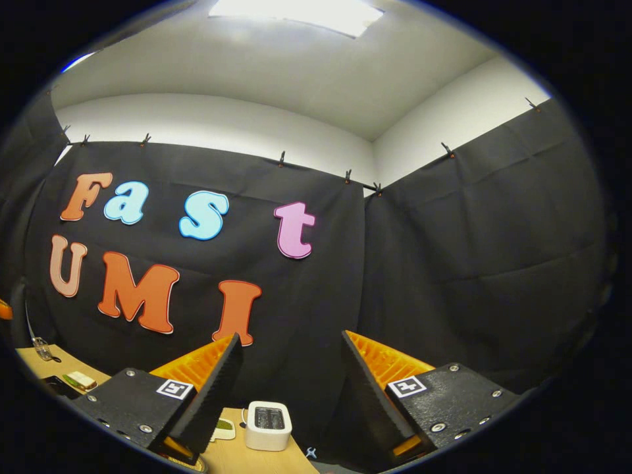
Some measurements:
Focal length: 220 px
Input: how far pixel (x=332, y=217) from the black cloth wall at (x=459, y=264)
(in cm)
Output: 61.7 centimetres.
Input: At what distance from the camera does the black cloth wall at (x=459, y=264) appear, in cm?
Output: 58.8 centimetres.
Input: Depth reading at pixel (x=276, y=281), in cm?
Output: 79.3 centimetres.
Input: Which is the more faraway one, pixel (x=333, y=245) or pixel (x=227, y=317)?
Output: Pixel (x=333, y=245).
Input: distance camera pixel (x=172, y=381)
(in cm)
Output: 5.7 centimetres.
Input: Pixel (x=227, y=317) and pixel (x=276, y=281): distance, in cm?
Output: 25.0 centimetres.
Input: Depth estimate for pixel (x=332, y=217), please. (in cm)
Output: 99.9 centimetres.
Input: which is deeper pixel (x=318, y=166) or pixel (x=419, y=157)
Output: Pixel (x=318, y=166).
